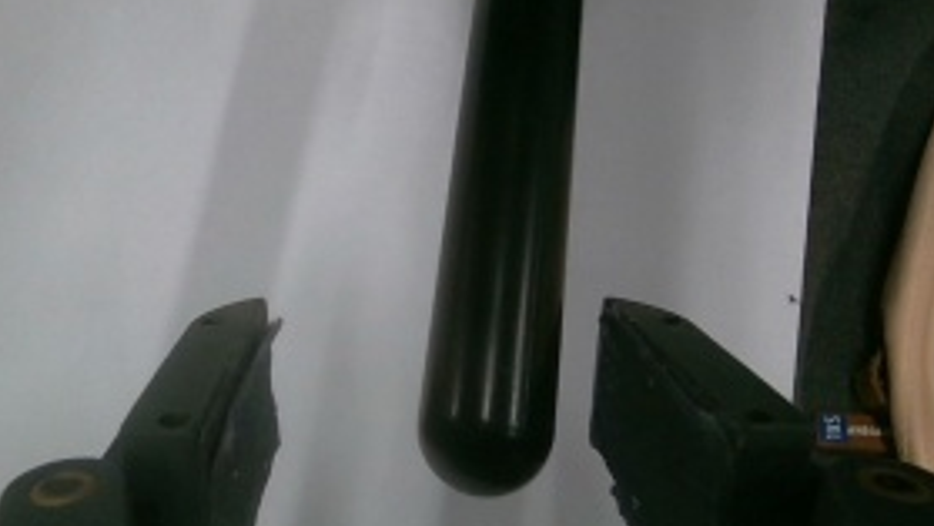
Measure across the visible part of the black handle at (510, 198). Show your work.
True size ≈ 1.6 cm
Endpoints: (450, 194), (566, 203)
Size in the image = √((566 − 450)² + (203 − 194)²) = 116 px
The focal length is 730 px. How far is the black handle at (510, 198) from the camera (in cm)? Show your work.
Distance = focal length × true size / size in the image = 730 × 1.6 / 116 = 10.1 cm
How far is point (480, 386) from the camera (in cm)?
9.1
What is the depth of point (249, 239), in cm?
17.0
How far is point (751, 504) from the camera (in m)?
0.07
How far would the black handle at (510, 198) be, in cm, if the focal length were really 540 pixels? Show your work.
Distance = focal length × true size / size in the image = 540 × 1.6 / 116 = 7.4 cm
